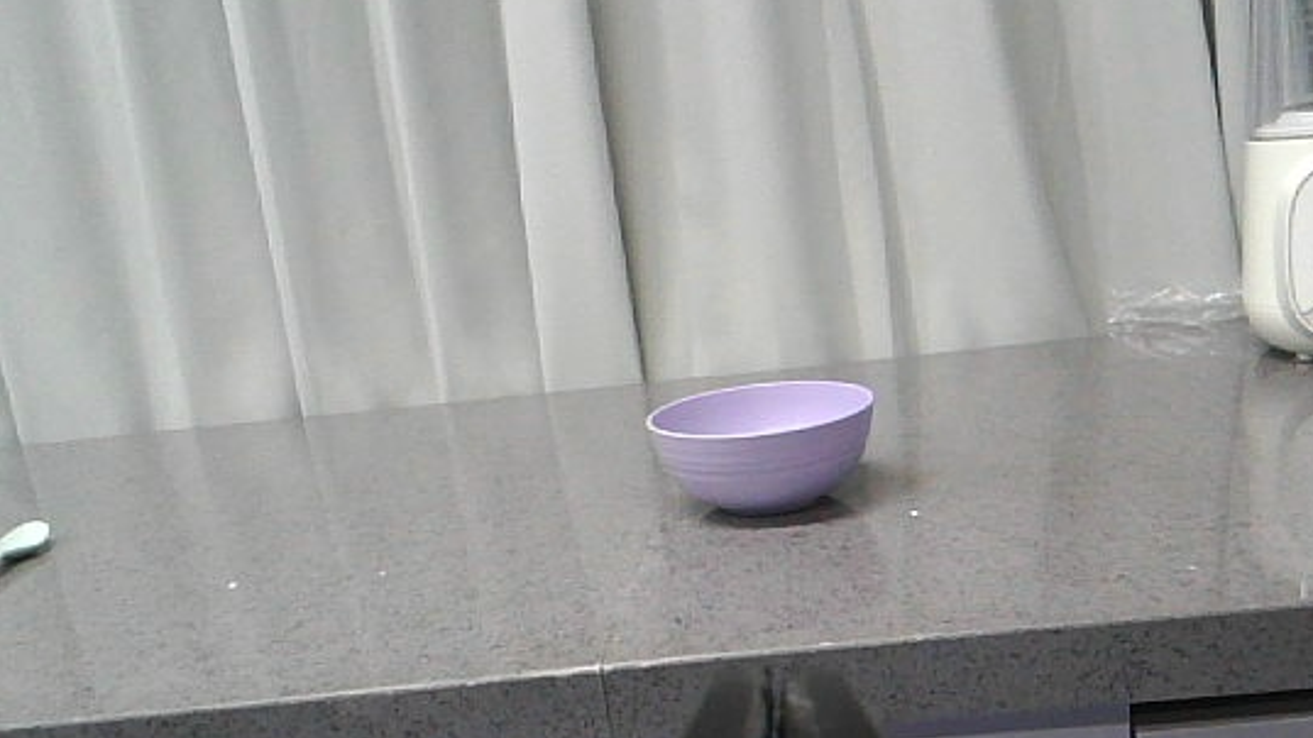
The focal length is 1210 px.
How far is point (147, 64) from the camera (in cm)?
107.3
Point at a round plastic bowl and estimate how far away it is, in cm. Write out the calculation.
Position in the image: (756, 445)
Endpoints: (662, 459), (866, 438)
Apparent size = √((866 - 662)² + (459 - 438)²) = 205 px
Actual size ≈ 11.6 cm
Distance = focal length × actual size / apparent size = 1210 × 11.6 / 205 = 68.5 cm
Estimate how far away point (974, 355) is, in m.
1.096
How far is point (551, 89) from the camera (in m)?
1.074
